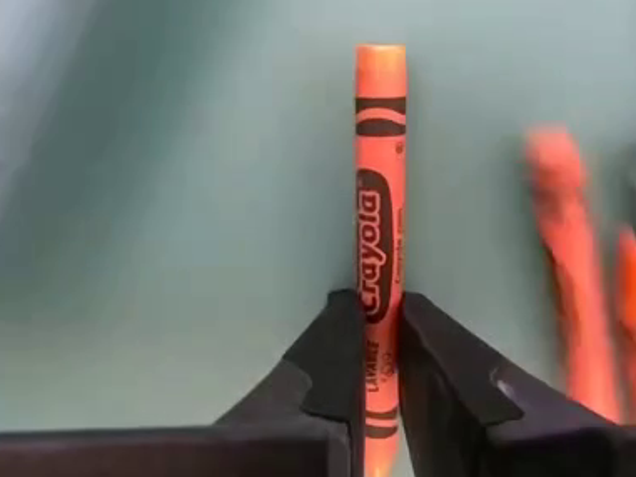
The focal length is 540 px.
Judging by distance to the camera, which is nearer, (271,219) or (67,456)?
(67,456)

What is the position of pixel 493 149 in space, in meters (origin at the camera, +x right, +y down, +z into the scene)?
(0.035, -0.018, 0.106)

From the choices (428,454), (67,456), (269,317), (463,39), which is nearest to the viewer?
(67,456)

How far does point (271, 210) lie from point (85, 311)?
0.05 m

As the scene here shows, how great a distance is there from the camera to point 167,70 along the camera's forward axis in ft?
0.35

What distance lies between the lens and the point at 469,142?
106 millimetres

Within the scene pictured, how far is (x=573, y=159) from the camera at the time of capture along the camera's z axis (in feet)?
0.34

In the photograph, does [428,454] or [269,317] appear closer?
[428,454]

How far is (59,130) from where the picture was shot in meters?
0.11

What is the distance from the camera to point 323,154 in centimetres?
10.9

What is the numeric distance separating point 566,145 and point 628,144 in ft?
0.04

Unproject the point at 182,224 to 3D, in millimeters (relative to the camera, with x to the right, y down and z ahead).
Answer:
(-29, -3, 117)

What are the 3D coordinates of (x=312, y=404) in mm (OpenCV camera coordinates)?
(-1, 19, 64)

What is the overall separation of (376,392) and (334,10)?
74 mm

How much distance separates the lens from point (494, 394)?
2.56 inches

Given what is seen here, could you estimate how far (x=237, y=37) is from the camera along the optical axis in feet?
0.34

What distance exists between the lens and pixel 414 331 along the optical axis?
0.09 metres

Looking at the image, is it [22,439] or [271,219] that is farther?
[271,219]

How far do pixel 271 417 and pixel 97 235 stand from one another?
0.248 feet

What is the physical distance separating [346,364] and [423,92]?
0.186ft

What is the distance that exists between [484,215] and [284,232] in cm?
4.2

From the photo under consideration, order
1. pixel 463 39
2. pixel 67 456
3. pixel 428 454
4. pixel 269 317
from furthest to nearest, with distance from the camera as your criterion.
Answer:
pixel 269 317, pixel 463 39, pixel 428 454, pixel 67 456

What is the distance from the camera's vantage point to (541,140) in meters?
0.10
